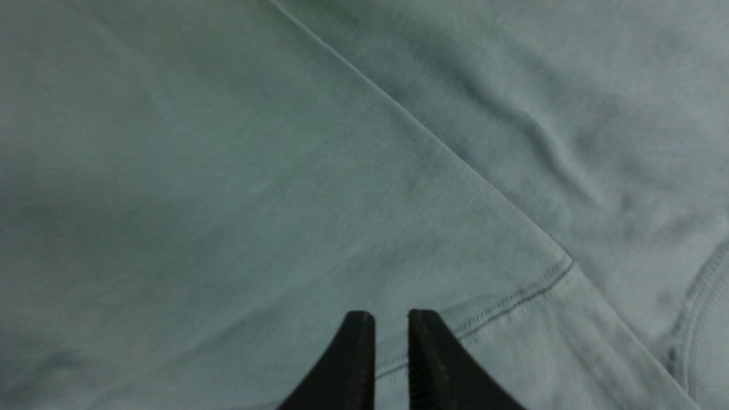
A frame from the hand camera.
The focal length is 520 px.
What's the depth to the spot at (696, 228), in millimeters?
I'd estimate 232 millimeters.
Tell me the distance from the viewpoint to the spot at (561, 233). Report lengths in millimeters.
Close to 223 millimeters.
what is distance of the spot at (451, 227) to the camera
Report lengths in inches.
The depth is 8.6 inches.
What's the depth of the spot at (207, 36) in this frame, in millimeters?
210 millimeters, roughly.
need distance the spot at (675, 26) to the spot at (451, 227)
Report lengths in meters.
I'd say 0.129 meters.
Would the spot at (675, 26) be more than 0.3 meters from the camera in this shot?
no
